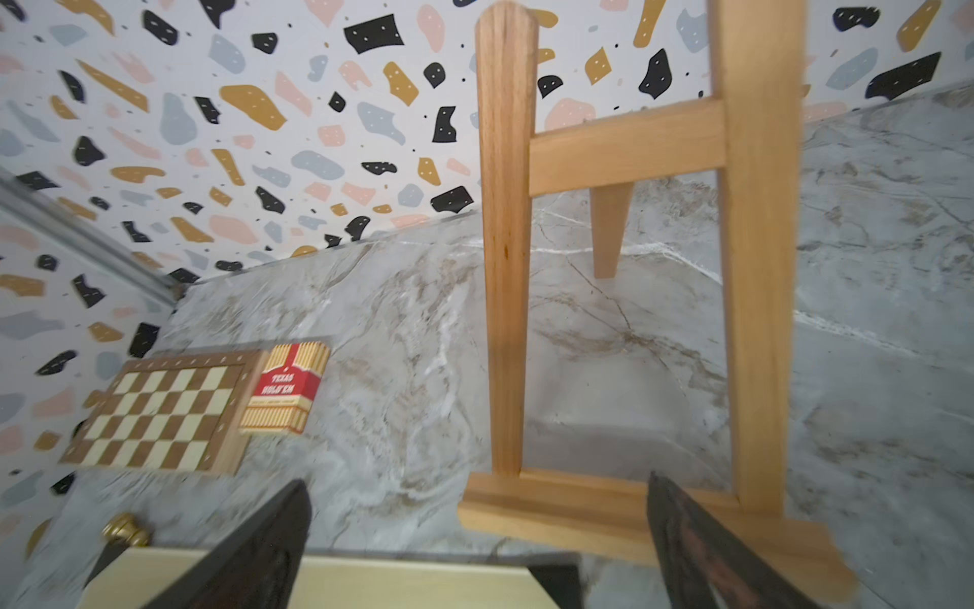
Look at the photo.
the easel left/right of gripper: right
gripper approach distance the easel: 7 cm
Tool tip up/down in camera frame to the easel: up
